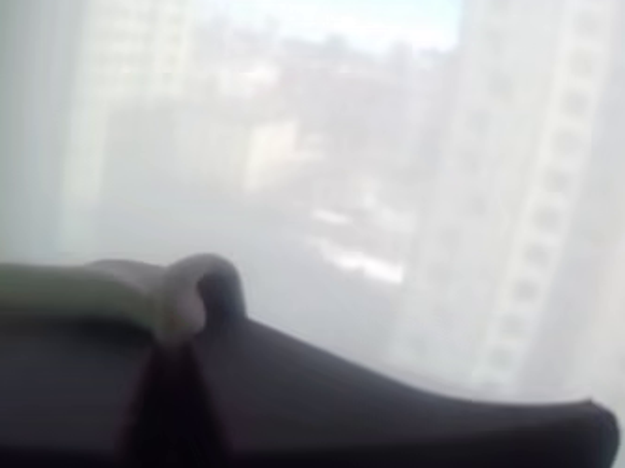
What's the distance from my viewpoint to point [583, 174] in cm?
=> 73.3 centimetres
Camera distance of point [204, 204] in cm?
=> 87.7 centimetres
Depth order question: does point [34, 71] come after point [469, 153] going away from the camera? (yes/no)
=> yes
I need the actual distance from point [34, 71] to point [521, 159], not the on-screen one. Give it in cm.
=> 72.7 centimetres
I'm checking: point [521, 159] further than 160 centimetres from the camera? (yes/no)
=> no
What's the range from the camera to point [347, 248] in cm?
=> 83.7 centimetres
